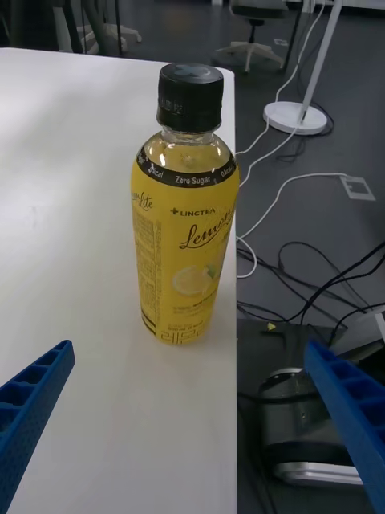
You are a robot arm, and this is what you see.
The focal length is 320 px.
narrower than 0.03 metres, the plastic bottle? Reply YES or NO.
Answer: NO
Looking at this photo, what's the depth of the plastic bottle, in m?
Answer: 0.173 metres
